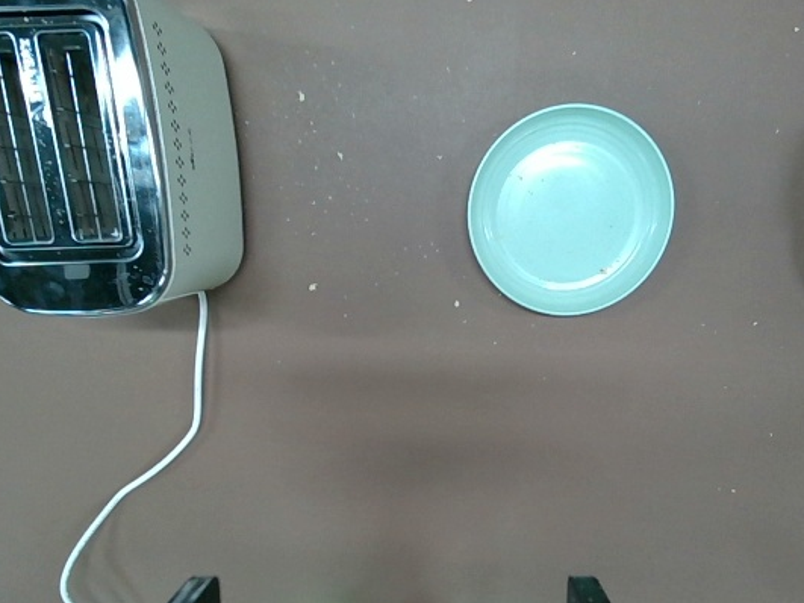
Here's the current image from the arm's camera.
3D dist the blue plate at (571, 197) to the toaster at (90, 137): 41.7 cm.
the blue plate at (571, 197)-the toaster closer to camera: The toaster.
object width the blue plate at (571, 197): 19.7 cm.
